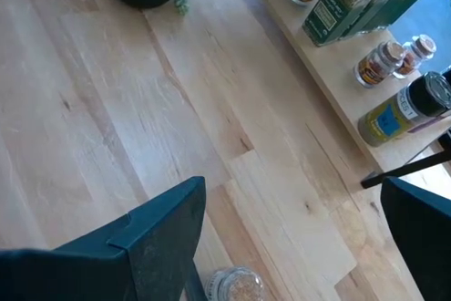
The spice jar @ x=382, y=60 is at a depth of 37.6 centimeters.
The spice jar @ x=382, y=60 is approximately 4.0 centimeters in width.
